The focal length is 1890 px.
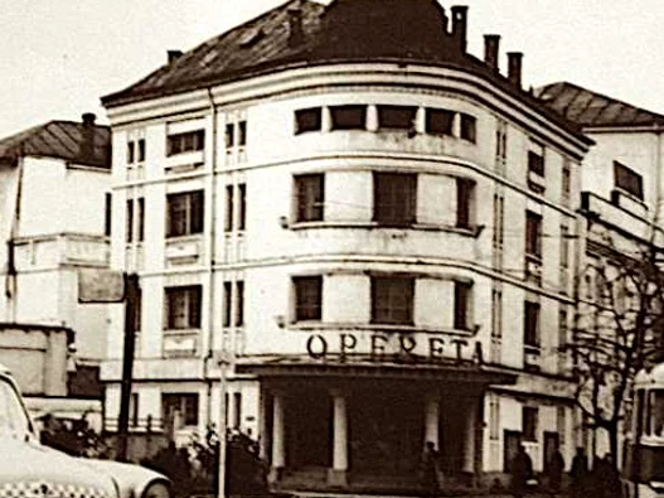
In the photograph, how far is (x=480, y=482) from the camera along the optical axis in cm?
4304

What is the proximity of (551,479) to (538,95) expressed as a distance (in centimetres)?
1152

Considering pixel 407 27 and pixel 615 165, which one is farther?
pixel 615 165

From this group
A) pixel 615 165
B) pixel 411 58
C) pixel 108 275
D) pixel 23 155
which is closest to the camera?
pixel 108 275

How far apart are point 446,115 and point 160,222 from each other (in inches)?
271

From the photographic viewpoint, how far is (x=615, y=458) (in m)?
43.3

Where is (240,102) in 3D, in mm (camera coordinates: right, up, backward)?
(-2034, 3232, -41699)

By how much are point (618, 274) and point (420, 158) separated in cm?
971

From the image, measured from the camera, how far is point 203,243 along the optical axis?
140 feet

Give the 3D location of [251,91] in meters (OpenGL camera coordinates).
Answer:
(-1.79, 3.49, -41.76)

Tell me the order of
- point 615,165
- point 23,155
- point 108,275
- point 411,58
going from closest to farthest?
point 108,275 → point 23,155 → point 411,58 → point 615,165

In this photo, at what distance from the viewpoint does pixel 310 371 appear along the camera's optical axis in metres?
41.2

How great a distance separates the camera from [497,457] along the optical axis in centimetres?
4439

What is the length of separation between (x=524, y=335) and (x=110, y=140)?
36.0 ft

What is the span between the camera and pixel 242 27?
44.5 m

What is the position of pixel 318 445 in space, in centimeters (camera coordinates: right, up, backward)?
(-31, -437, -4189)

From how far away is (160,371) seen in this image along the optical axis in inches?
1700

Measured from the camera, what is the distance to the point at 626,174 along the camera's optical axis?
52761 mm

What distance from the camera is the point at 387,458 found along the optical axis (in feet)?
136

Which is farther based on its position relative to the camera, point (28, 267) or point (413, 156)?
point (413, 156)

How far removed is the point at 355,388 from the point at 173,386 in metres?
4.57

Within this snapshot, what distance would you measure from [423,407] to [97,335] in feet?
28.6

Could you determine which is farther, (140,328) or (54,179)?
(140,328)
